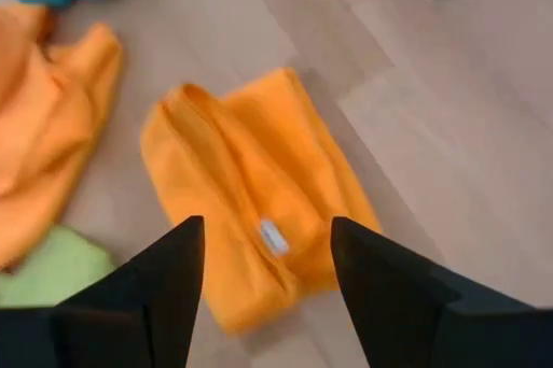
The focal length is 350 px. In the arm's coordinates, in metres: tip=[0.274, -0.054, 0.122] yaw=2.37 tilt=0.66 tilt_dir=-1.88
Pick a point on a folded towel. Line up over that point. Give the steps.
Folded towel: pixel (254, 206)
Spot straight below the gripper: (319, 245)
Gap right in the picture ≈ -0.040 m
Gap up in the picture ≈ 0.025 m
Picture right, in the arm's axes = (cos(yaw), sin(yaw)) = (cos(2.37), sin(2.37)) = (-0.717, 0.697)
Picture up, in the arm's axes = (-sin(yaw), cos(yaw)) = (-0.697, -0.717)
Move = gap right × picture right + gap up × picture up = -0.040 × (-0.717, 0.697) + 0.025 × (-0.697, -0.717) = (0.011, -0.046) m
Goal = tip + move = (0.274, -0.054) + (0.011, -0.046) = (0.285, -0.100) m
Distance to move = √(0.011² + (-0.046)²) = 0.047 m
Lined up to begin with (within 0.02 m)? 0.047 ≥ 0.02, so no
